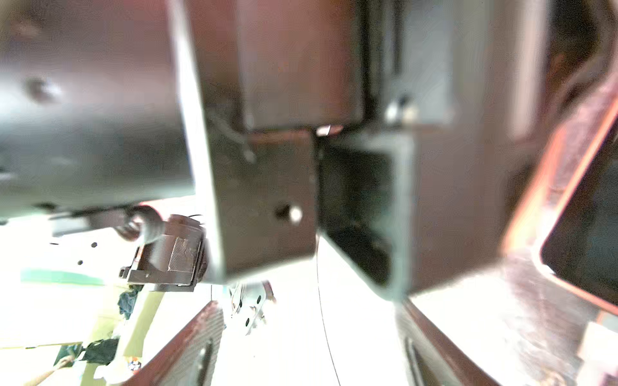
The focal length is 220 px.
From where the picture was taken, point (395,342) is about 6.3 inches away.
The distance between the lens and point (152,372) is 2.4 inches.
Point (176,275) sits 10.4 inches from the camera.
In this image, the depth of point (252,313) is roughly 11.6 inches.
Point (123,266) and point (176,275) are 2.1 inches apart.
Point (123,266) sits 9.4 inches from the camera.
